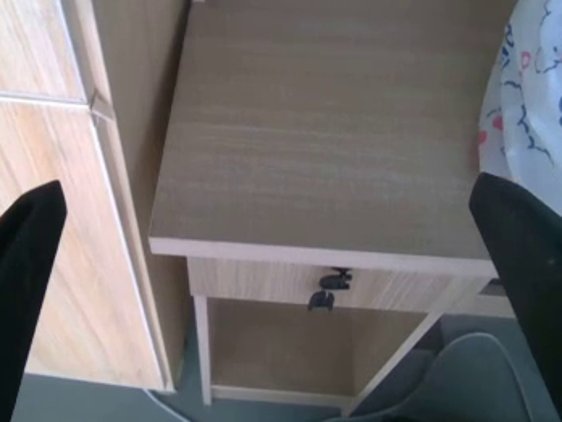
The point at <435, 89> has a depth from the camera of 23 inches.
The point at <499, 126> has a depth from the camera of 20 inches.
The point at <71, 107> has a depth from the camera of 15 inches.
